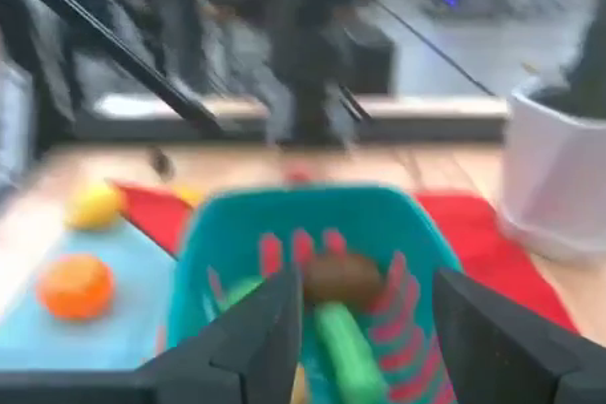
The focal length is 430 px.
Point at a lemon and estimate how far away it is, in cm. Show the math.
Location: (96, 203)
Endpoints: (95, 184), (95, 230)
Span in the image = 230 - 184 = 46 px
Physical span ~ 4.7 cm
Depth = focal length * physical span / span in the image = 430 * 4.7 / 46 = 43.9 cm
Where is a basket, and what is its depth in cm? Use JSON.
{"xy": [259, 230], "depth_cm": 35.1}
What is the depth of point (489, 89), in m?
3.190
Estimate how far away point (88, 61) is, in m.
0.561
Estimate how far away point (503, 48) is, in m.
4.024
